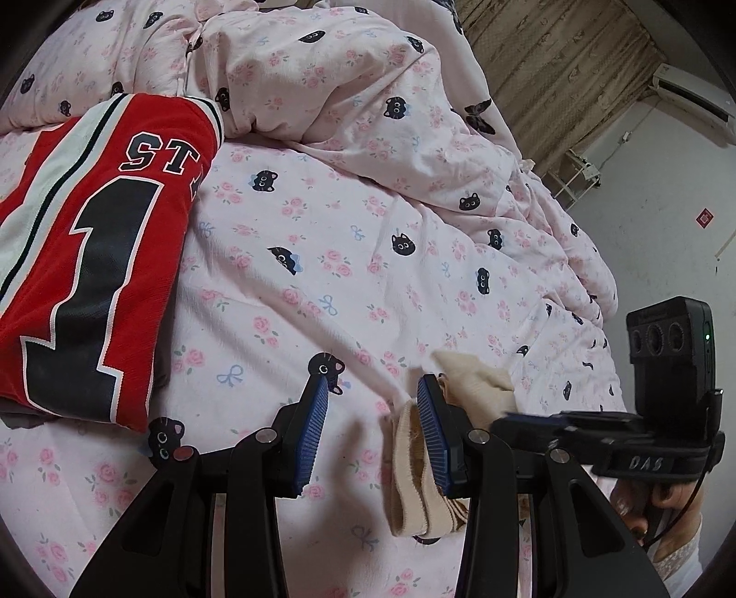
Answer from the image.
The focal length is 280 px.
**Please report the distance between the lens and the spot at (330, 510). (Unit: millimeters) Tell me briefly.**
The camera is separated from the spot at (330, 510) by 127 millimeters.

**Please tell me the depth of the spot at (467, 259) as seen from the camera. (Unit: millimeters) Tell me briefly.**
The spot at (467, 259) has a depth from the camera of 342 millimeters.

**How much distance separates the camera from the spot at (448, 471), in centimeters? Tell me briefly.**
The spot at (448, 471) sits 6.7 centimeters from the camera.

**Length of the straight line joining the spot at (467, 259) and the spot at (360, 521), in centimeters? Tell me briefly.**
The real-world distance between the spot at (467, 259) and the spot at (360, 521) is approximately 31.1 centimeters.

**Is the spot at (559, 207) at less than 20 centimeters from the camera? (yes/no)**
no

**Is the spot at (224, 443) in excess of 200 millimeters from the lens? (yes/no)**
no

